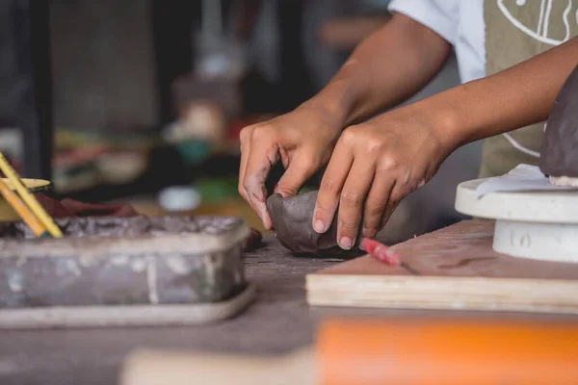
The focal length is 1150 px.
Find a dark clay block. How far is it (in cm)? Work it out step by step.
Position in the image: (302, 225)
Endpoints: (270, 196), (338, 255)
Span in the image = sqrt((338 - 270)^2 + (255 - 196)^2) = 90 px
True span: about 7.5 cm
Distance = focal length * true span / span in the image = 1150 * 7.5 / 90 = 95.8 cm
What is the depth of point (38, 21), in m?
1.360
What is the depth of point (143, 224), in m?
0.806
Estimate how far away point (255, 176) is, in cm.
104.3
